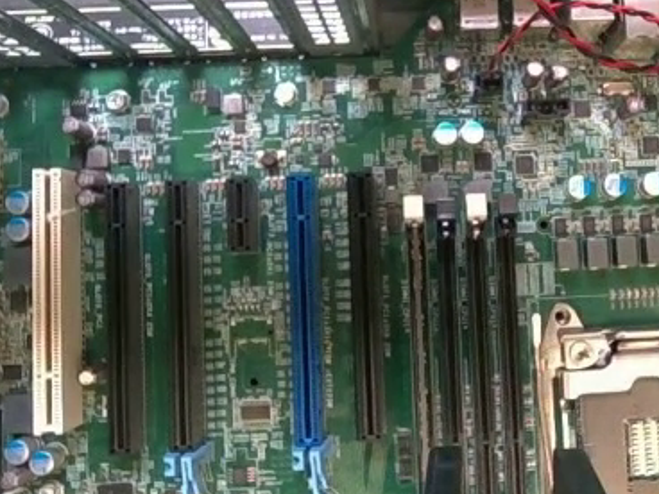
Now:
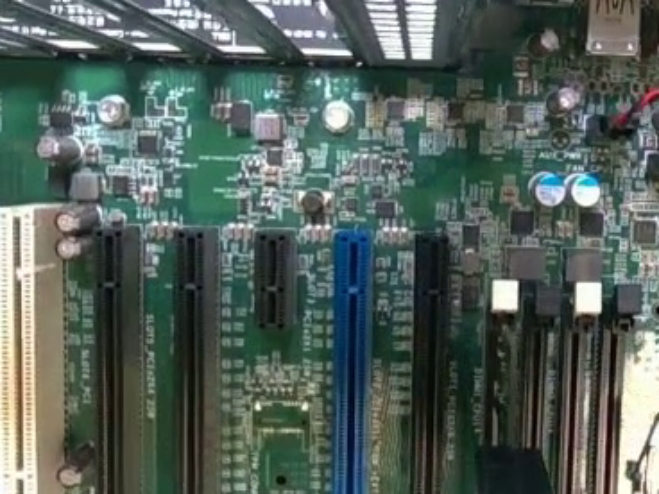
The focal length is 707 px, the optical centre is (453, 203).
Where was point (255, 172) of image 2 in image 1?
[225, 140]
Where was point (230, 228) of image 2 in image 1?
[207, 182]
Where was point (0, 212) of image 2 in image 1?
[36, 172]
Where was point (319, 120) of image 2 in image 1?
[272, 98]
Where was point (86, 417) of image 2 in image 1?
[99, 339]
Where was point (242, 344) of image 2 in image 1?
[220, 272]
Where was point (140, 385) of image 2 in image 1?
[141, 311]
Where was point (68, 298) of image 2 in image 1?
[85, 244]
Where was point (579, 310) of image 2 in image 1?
[470, 214]
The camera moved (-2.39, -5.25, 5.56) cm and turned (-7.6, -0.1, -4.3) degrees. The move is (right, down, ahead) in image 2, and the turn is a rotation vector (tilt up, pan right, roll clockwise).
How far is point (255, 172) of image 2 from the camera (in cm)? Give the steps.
In image 1: (225, 140)
Lens distortion: small
Without the rotation = (225, 140) rotated by (7.6, 0.1, 4.3) degrees = (230, 26)
Disparity in y = 26 - 172 = -146 px
Pixels from centre = 26 - 203 = -177 px
Depth = (focal length * move down - pixels from centre * move ahead) / disparity = (707 * (-5.25) - (-177) * 5.56) / (-146) = (-3711.75 - (-984.12)) / (-146) = -2727.63 / (-146) = 18.7 cm
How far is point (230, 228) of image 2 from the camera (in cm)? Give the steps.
In image 1: (207, 182)
Lens distortion: small
Without the rotation = (207, 182) rotated by (7.6, 0.1, 4.3) degrees = (211, 69)
Disparity in y = 69 - 228 = -159 px
Pixels from centre = 69 - 203 = -134 px
Depth = (focal length * move down - pixels from centre * move ahead) / disparity = (707 * (-5.25) - (-134) * 5.56) / (-159) = (-3711.75 - (-745.04)) / (-159) = -2966.71 / (-159) = 18.7 cm
